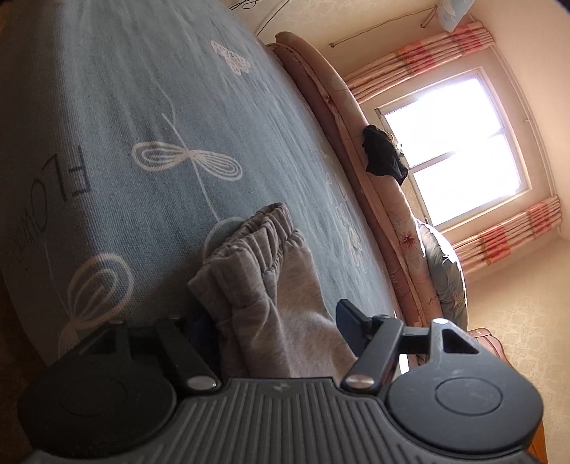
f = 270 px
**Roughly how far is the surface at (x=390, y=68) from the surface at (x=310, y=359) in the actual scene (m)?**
about 2.69 m

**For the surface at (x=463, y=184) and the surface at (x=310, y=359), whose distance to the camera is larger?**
the surface at (x=463, y=184)

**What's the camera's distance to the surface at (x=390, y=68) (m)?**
about 2.08 m

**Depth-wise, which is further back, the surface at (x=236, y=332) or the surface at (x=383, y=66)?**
the surface at (x=383, y=66)

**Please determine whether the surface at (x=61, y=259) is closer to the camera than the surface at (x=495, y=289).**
yes

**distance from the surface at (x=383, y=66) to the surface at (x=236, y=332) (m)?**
about 2.76 m

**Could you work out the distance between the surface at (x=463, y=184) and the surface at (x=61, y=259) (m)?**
about 3.10 m

